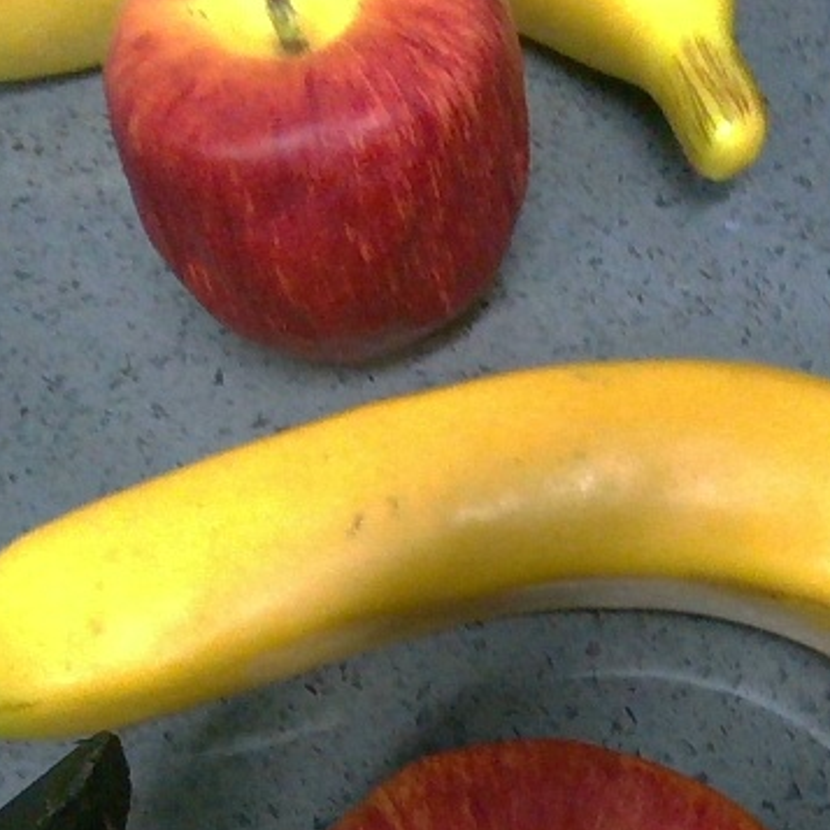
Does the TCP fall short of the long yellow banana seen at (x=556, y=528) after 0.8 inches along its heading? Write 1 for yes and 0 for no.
1

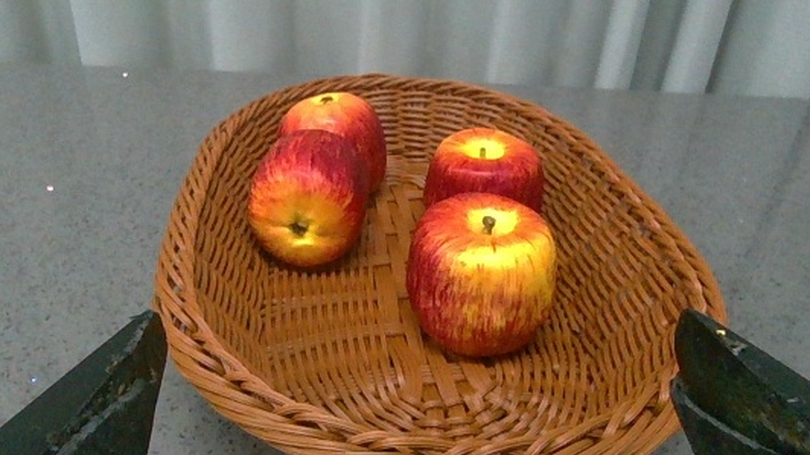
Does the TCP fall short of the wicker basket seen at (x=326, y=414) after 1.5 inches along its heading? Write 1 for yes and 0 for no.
1

